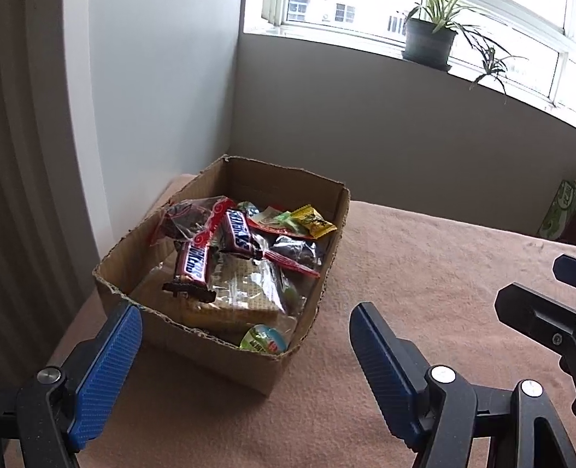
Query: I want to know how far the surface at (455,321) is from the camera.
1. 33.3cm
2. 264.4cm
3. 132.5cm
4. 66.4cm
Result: 1.
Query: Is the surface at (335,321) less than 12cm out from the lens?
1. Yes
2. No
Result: 2.
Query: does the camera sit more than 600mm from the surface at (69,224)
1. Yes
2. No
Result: 2.
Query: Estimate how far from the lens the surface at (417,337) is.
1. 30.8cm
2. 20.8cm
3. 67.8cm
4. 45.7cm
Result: 1.
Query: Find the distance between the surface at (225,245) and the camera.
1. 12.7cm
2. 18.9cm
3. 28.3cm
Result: 3.
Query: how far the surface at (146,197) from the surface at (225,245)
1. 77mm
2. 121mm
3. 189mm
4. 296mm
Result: 3.
